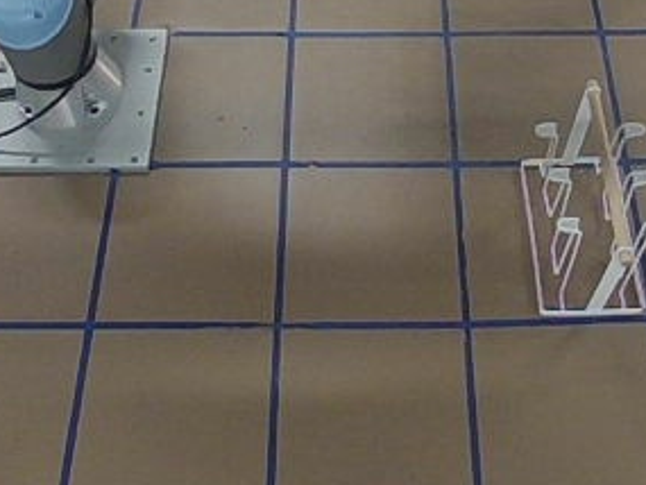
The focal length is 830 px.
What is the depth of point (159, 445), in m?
0.988
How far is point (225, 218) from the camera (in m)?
1.139
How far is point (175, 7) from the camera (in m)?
1.319
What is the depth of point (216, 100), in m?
1.234
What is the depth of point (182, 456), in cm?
98.2
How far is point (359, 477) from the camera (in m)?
0.968
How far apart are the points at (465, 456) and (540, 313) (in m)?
0.208
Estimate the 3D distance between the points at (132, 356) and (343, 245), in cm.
30.4
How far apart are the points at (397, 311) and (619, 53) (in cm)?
54.6
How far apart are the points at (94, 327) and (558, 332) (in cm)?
59.2
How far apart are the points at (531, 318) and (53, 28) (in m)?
0.705
